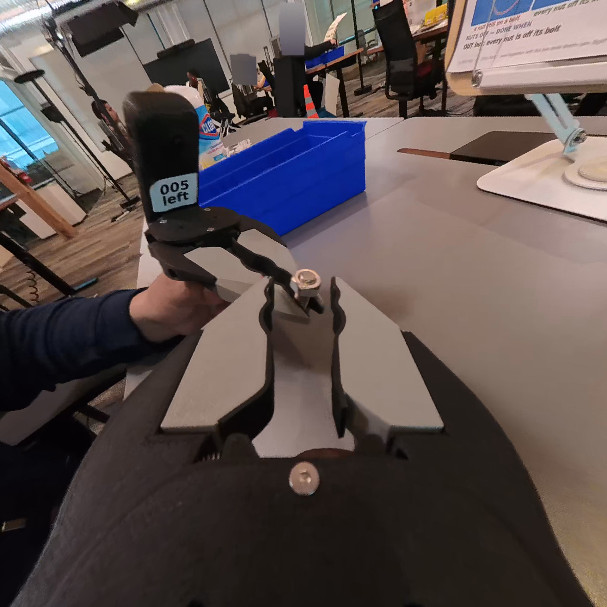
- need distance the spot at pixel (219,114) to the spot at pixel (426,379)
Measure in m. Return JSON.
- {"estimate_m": 4.820}
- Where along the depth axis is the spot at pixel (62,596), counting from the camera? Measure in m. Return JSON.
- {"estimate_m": 0.037}
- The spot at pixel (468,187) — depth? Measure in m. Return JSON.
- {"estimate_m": 0.362}
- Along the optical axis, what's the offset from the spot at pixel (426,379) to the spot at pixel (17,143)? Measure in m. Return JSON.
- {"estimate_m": 4.649}
